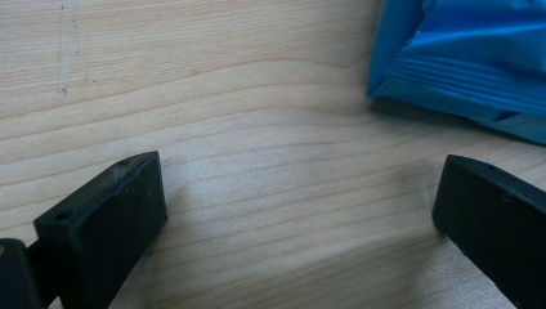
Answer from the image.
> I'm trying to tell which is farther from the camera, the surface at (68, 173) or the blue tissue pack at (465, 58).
The surface at (68, 173)
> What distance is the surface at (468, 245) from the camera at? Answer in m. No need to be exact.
0.07 meters
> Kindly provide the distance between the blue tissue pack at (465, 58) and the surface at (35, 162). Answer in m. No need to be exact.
0.14 meters
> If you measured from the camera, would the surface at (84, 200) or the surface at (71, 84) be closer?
The surface at (84, 200)
